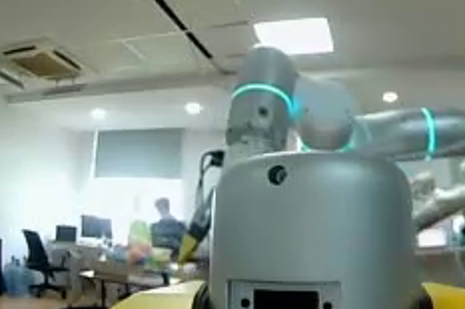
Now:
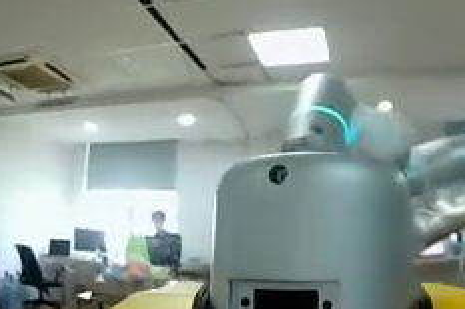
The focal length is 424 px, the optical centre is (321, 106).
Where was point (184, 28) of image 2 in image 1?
[190, 18]
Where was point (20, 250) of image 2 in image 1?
[28, 235]
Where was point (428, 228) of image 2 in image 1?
[420, 213]
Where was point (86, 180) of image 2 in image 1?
[94, 167]
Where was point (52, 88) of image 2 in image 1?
[61, 76]
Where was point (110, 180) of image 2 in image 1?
[118, 167]
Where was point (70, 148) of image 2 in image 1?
[79, 136]
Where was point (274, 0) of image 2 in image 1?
out of view
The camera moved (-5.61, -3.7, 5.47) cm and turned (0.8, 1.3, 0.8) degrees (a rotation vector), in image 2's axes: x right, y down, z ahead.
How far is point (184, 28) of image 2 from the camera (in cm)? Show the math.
In image 1: (190, 18)
Lens distortion: too large to triangulate
Estimated depth ≈ 313.8 cm
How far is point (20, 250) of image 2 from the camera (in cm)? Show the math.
In image 1: (28, 235)
Lens distortion: too large to triangulate
Estimated depth ≈ 398.1 cm
